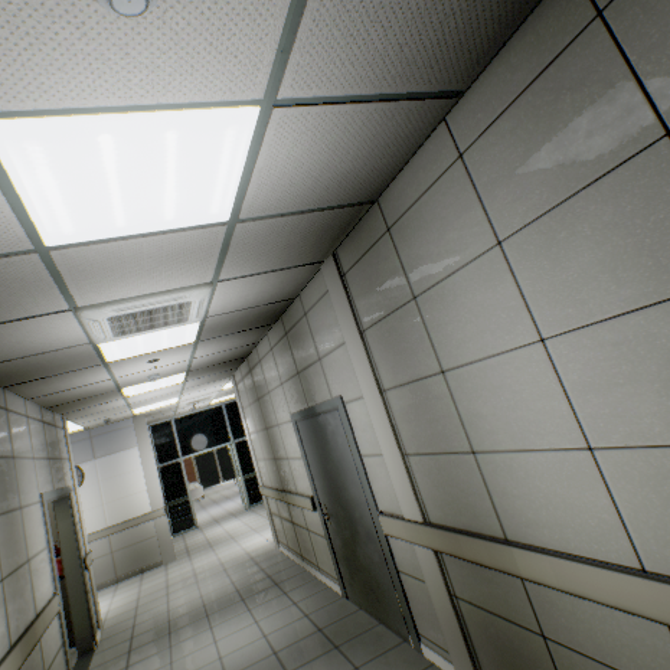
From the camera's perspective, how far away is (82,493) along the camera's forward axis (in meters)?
10.2

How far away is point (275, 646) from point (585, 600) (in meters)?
3.79

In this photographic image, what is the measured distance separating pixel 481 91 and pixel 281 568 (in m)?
7.44

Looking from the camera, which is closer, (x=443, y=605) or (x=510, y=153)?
(x=510, y=153)

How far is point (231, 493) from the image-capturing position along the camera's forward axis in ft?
65.5

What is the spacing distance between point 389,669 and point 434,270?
11.0ft

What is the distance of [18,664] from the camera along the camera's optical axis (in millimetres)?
3591

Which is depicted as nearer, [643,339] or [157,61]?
[157,61]

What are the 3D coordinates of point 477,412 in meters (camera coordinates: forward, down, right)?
(2.68, 0.42, 0.79)

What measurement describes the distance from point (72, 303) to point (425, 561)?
10.3ft

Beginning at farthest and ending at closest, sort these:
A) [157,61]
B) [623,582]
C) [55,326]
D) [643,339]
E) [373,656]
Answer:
[373,656] > [55,326] > [623,582] > [643,339] > [157,61]

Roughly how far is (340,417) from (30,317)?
2719mm

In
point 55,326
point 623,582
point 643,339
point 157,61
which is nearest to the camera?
point 157,61

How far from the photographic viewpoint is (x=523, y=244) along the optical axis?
2.08 m

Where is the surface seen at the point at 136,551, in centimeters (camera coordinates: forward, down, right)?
(1035, 469, -438)

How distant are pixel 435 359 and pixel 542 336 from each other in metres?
0.85

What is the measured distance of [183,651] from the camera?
18.4 feet

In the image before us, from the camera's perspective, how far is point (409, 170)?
2659 mm

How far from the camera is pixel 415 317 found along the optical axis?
2.99 meters

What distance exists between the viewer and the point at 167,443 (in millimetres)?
14121

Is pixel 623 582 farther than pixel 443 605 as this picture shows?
No

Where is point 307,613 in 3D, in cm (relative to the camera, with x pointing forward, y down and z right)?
(561, 317, -33)

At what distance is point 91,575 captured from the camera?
7.20m
